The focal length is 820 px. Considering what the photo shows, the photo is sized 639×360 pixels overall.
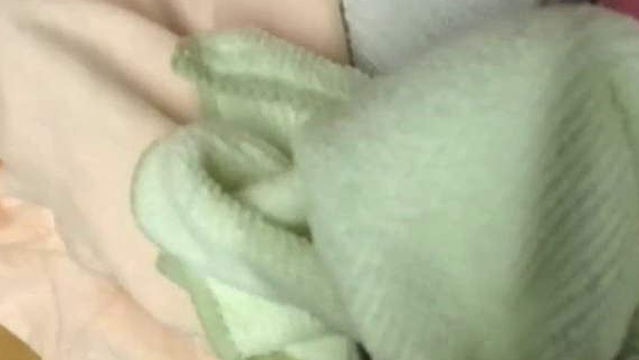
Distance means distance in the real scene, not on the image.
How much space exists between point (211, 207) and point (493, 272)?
2.01 inches

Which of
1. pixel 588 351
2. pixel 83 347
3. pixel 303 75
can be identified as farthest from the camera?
pixel 83 347

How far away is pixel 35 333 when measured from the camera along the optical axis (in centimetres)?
34.6

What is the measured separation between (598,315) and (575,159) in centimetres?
2.3

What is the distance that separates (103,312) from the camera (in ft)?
1.04

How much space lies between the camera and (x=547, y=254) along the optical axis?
0.12 m

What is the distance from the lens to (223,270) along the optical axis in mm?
149

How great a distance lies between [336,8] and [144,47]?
4.6cm

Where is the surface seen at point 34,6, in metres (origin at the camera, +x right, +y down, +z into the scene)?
(-0.069, -0.042, 0.198)

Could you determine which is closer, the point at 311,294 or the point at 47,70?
the point at 311,294

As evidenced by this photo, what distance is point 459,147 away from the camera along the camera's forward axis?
126 millimetres

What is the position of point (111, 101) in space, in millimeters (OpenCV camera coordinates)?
(-49, -19, 194)

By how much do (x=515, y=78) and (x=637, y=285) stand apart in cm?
3.6

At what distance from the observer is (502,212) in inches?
4.88

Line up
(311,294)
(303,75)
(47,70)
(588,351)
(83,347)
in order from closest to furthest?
(588,351) → (311,294) → (303,75) → (47,70) → (83,347)

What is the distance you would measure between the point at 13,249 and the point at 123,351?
5.9 cm

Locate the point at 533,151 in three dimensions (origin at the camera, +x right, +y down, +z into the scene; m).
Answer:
(0.032, -0.004, 0.125)

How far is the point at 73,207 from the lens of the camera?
214 mm

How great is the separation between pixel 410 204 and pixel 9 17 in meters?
0.12

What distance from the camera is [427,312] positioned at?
0.12m

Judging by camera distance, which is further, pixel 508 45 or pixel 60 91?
pixel 60 91

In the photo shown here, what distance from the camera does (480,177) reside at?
0.409ft

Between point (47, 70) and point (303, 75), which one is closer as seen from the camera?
point (303, 75)
